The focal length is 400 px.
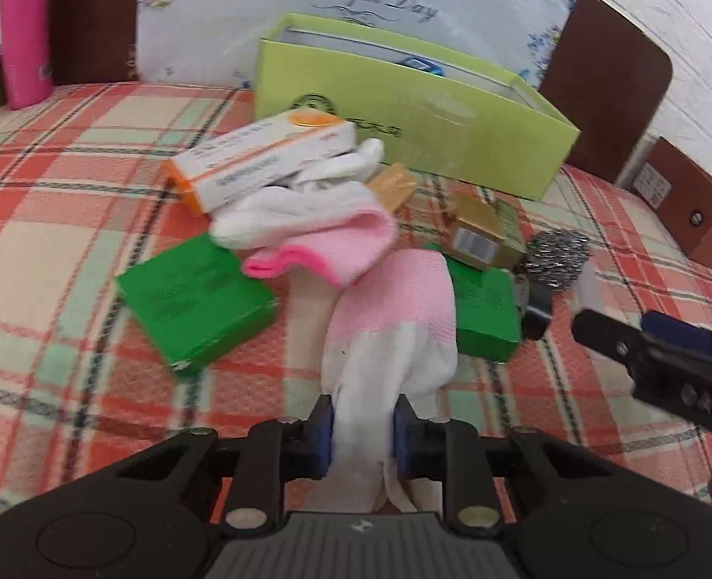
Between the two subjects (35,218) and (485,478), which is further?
(35,218)

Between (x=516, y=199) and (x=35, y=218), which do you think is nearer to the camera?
(x=35, y=218)

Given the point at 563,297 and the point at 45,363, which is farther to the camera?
the point at 563,297

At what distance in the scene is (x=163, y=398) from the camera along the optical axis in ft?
0.507

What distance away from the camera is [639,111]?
0.421 metres

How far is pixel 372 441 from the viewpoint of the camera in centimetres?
12.7

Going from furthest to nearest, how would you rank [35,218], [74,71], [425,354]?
[74,71] → [35,218] → [425,354]

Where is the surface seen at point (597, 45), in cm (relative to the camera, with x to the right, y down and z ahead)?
(30.5, -31.7, 36.1)

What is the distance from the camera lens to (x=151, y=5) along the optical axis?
0.305 m

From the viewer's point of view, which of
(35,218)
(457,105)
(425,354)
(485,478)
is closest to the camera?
(485,478)

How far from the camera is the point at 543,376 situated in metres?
0.215

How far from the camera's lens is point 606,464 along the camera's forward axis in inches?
2.75

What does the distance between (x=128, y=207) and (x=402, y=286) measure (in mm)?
183

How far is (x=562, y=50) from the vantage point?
1.220ft

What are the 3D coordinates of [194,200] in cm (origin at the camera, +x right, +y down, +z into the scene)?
(-9.1, -5.1, 20.6)

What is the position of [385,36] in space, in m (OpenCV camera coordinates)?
(0.032, -0.277, 0.367)

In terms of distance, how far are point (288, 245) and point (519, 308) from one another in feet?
0.466

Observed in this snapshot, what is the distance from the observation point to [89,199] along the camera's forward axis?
0.719 feet

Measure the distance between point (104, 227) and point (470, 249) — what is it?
0.226 m

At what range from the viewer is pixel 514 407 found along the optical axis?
0.194m

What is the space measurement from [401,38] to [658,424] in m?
0.439

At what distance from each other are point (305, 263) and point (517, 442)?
10.5 centimetres

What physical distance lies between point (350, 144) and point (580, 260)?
0.616 feet
